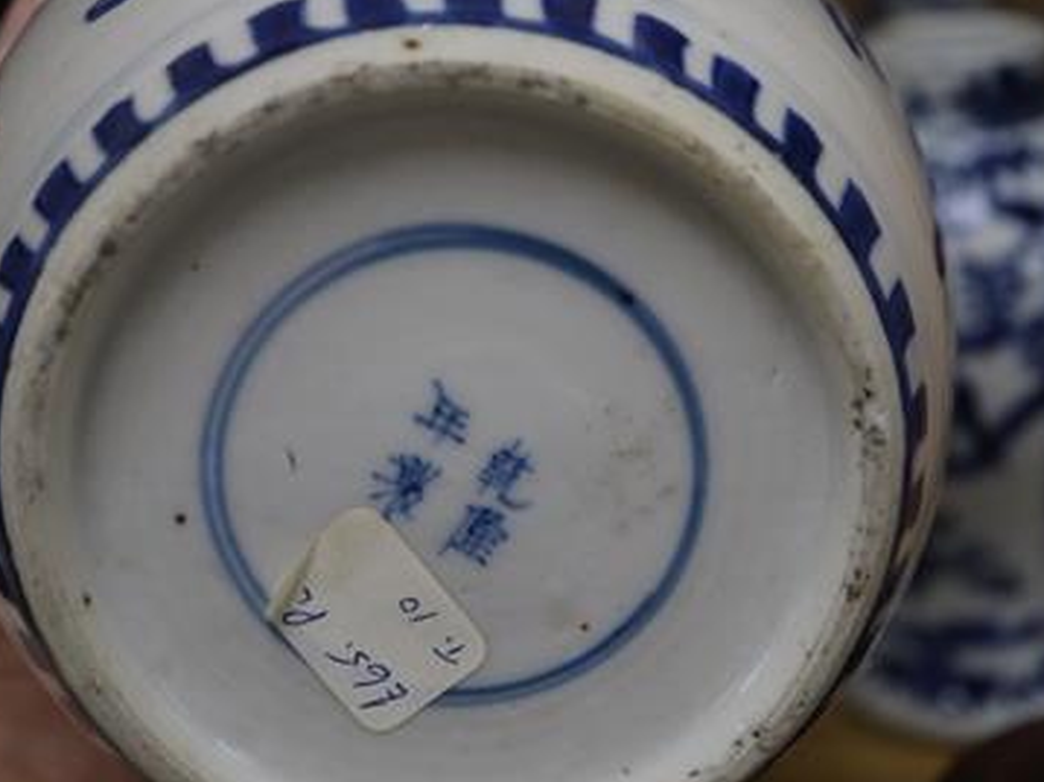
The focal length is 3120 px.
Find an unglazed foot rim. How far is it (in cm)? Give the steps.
Position in the image: (488, 704)
Endpoints: (16, 407), (882, 555)
Size in pixels = √((882 − 16)² + (555 − 407)²) = 879 px
Real size ≈ 12.5 cm
Depth = focal length × real size ÷ size in pixels = 3120 × 12.5 ÷ 879 = 44.4 cm
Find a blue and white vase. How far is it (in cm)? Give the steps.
Position in the image: (1019, 377)
Endpoints: (1001, 728), (1030, 21)
Size in pixels = √((1030 − 1001)² + (728 − 21)²) = 708 px
Real size ≈ 14.5 cm
Depth = focal length × real size ÷ size in pixels = 3120 × 14.5 ÷ 708 = 63.9 cm
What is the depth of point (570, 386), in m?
0.44
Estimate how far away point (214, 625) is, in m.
0.45
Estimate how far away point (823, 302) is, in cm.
42.8
